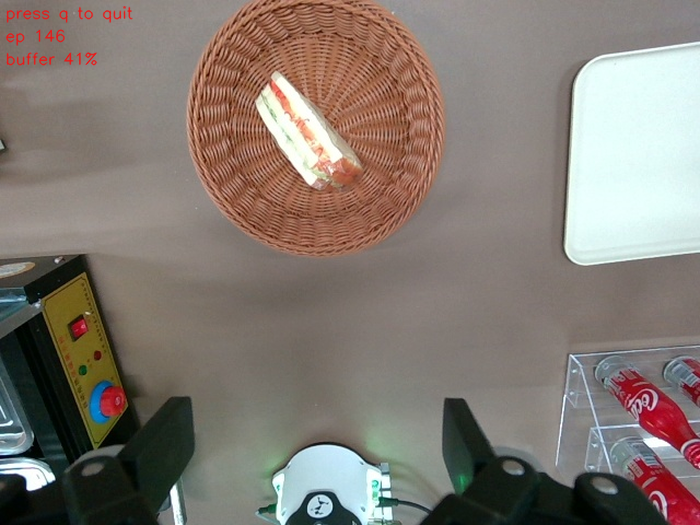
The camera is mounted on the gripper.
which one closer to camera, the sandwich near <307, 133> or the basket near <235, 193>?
sandwich
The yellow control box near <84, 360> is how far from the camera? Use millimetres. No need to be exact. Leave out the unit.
569
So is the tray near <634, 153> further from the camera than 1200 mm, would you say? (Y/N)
N
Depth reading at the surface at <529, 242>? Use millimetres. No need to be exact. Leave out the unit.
586
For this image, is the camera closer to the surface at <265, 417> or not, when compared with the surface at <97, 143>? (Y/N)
N
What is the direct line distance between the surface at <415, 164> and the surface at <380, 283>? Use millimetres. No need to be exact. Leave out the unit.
180
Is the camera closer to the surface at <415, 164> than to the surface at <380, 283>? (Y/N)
Y
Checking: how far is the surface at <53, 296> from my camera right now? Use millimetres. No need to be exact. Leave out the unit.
521
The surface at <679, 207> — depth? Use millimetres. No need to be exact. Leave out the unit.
566
